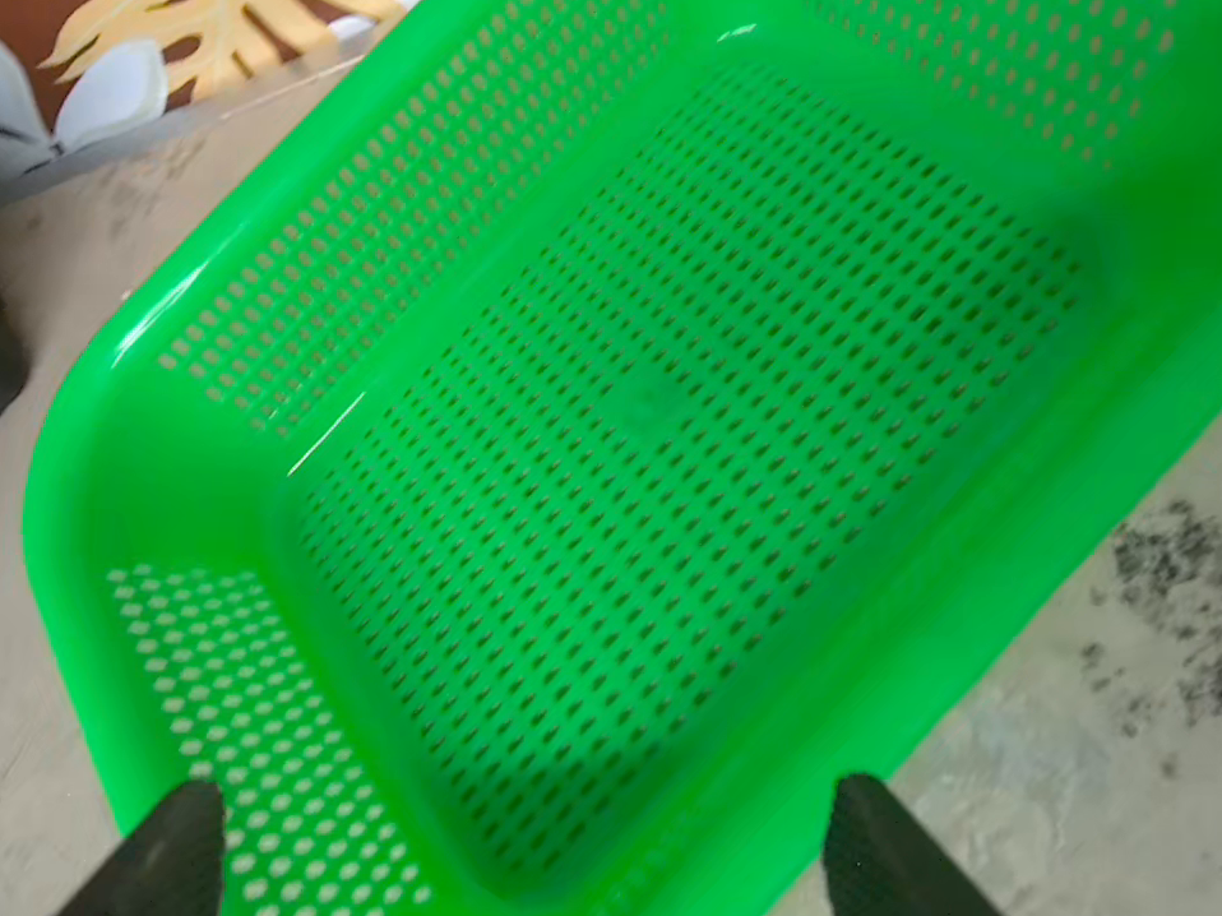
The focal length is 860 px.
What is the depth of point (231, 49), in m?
0.522
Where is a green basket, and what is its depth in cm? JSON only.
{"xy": [612, 428], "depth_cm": 33.1}
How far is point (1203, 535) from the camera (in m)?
0.256
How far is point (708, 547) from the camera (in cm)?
30.1
